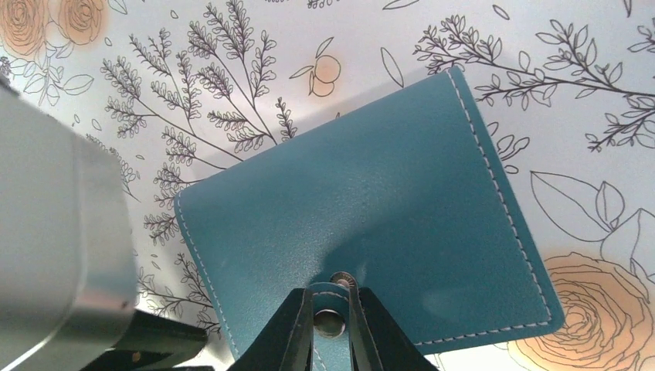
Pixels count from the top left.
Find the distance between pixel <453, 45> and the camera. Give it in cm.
Roughly 9.7 centimeters
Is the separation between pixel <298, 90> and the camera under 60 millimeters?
No
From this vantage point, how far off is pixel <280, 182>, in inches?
Roughly 4.1 inches
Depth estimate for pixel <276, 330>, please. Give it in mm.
Roughly 67 millimeters
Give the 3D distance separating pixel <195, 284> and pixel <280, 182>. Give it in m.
Roughly 0.073 meters
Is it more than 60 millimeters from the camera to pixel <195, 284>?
Yes
